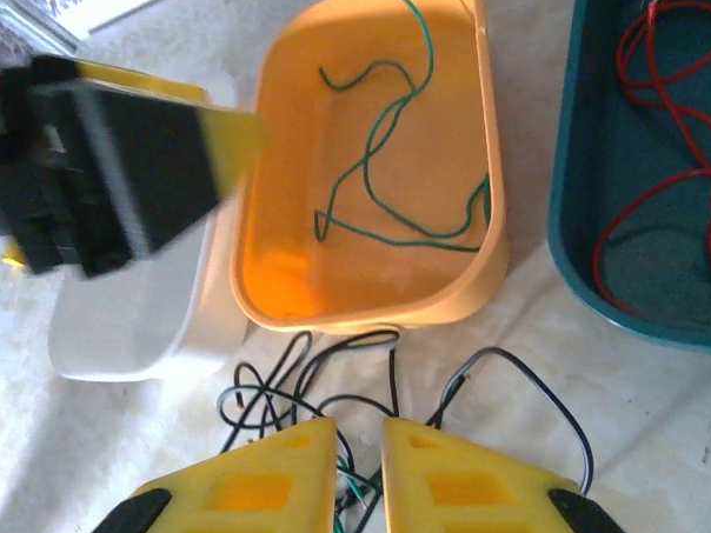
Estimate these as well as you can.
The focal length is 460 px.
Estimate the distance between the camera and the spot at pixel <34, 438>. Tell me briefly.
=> I'd say 43 cm.
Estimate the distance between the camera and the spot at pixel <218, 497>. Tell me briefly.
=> I'd say 6 cm.
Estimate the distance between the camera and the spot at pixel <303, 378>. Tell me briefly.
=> I'd say 30 cm.
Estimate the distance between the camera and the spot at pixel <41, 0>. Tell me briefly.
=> I'd say 69 cm.
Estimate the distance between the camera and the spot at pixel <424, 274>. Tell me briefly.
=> I'd say 28 cm.
